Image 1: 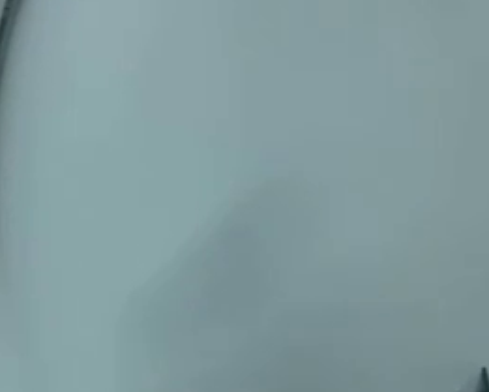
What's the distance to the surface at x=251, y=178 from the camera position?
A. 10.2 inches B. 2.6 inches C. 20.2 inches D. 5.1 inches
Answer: A
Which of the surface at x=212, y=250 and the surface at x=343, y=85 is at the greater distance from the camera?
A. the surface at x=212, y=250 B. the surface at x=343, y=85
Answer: A
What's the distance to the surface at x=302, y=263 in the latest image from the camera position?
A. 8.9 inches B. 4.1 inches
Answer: A
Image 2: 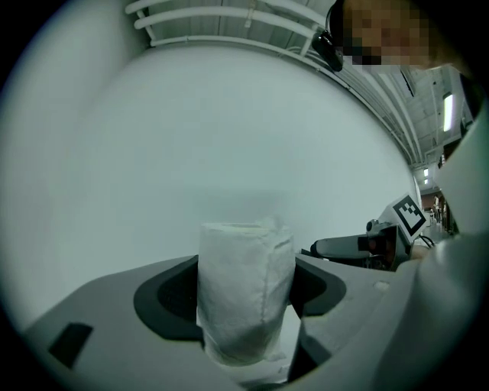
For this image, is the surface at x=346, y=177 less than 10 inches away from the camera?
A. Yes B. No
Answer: B
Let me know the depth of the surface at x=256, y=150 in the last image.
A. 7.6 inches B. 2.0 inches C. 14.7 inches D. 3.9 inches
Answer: C
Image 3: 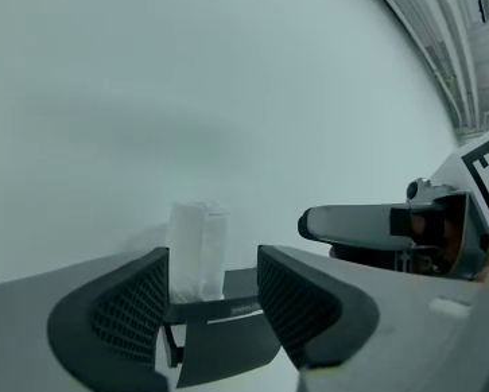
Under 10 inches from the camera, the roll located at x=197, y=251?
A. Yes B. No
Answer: A
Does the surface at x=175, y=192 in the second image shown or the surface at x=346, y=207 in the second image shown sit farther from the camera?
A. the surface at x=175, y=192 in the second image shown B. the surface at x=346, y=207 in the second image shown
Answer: B
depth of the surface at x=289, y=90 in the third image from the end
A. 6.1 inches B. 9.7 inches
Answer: B
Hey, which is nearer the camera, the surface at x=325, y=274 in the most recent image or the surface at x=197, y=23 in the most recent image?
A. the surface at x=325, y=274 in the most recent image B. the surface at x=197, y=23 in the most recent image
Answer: A
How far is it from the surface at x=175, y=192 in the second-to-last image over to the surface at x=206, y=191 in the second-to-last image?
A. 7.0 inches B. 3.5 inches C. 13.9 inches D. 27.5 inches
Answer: B
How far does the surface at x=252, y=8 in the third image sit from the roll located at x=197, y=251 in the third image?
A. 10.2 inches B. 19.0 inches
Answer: B
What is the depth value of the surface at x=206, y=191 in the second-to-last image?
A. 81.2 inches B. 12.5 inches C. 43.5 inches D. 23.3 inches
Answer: B
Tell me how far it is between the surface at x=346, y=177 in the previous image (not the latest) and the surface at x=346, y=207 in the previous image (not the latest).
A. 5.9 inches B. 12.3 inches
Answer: A
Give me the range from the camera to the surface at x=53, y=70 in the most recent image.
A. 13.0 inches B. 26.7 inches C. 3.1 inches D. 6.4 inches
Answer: D
